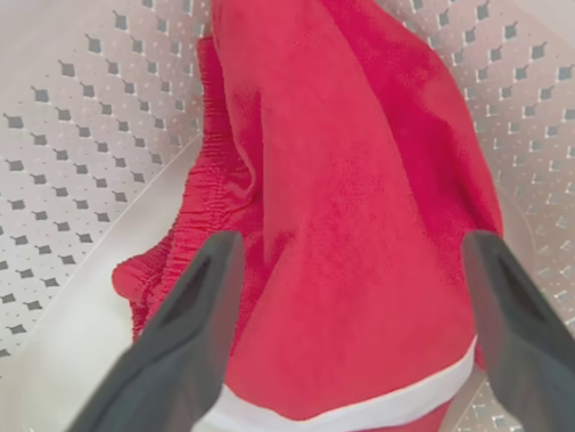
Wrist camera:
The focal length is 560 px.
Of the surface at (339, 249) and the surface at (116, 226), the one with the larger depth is the surface at (116, 226).
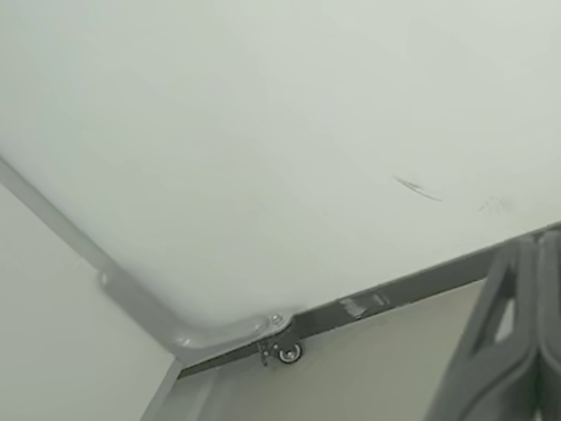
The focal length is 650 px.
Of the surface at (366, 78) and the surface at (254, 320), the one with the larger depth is the surface at (254, 320).
